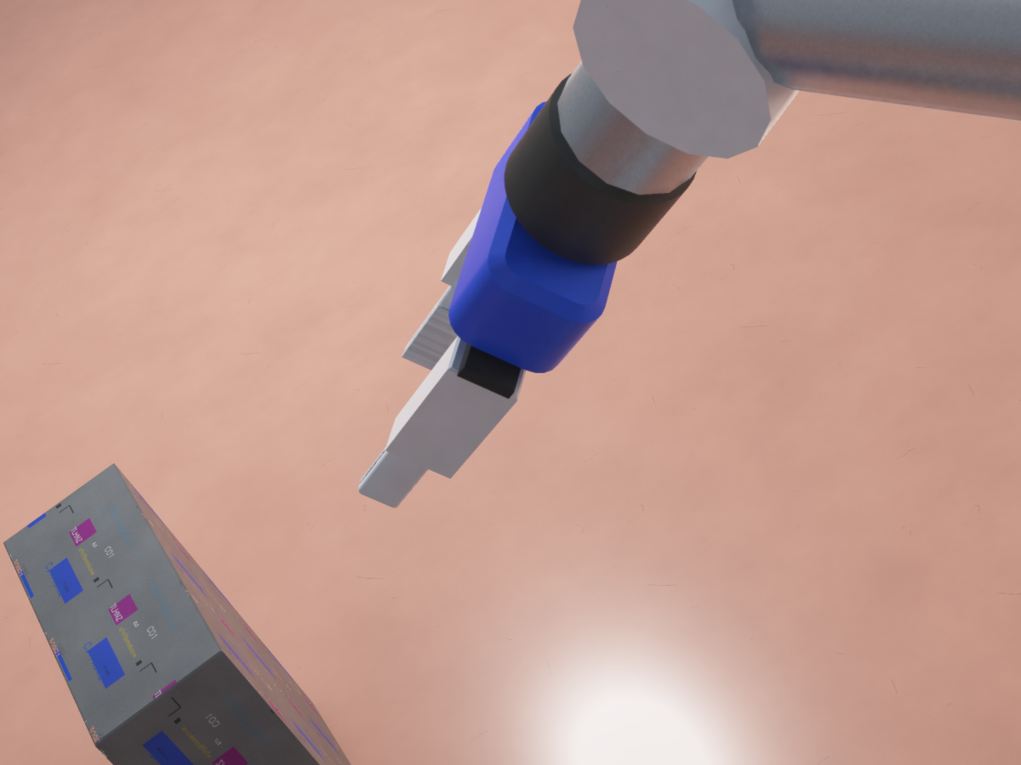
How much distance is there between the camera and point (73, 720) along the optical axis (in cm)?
110.3

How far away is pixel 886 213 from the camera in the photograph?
3.647 feet

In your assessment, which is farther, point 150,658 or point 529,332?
point 150,658

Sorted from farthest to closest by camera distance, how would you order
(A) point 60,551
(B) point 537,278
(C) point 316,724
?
(C) point 316,724 → (A) point 60,551 → (B) point 537,278

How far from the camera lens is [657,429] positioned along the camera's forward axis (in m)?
1.07

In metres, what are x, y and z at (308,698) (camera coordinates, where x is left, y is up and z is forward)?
(0.108, -0.169, 1.023)

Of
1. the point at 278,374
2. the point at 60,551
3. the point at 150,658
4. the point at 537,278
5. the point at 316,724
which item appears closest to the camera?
the point at 537,278

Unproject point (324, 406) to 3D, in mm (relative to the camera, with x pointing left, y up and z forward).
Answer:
(117, -15, 1210)

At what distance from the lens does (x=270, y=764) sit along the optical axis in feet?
2.69

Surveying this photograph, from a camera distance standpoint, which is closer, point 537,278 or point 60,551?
point 537,278

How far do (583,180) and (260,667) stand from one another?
373 mm

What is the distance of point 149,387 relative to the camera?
51.50 inches

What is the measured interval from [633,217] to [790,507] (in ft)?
1.32

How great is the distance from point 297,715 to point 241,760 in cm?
8.4

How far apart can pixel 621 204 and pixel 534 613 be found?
0.44 metres

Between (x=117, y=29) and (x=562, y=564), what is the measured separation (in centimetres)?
90.4

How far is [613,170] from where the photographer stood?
1.956ft

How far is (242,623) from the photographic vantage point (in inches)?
37.68

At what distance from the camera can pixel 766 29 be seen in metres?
0.51

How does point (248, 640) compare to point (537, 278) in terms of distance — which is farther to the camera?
point (248, 640)

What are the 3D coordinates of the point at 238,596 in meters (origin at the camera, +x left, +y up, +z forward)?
(0.158, -0.125, 1.118)

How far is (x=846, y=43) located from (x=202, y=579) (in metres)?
0.53

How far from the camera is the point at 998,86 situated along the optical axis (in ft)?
1.45
